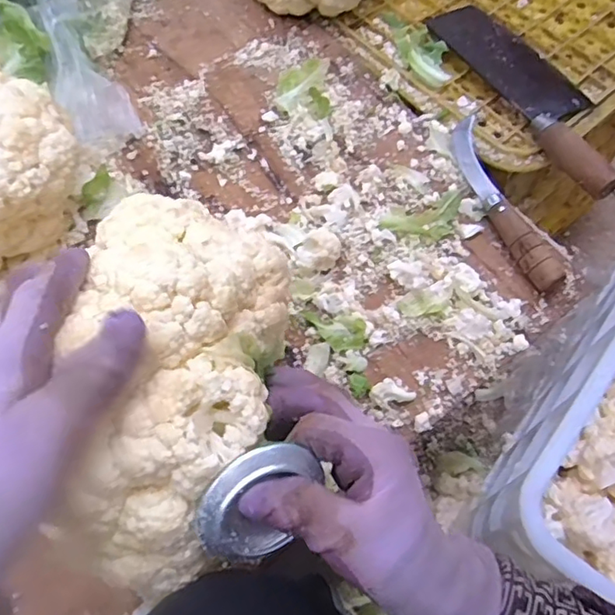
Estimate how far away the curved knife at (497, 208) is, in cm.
50.3
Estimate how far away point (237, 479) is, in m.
0.263
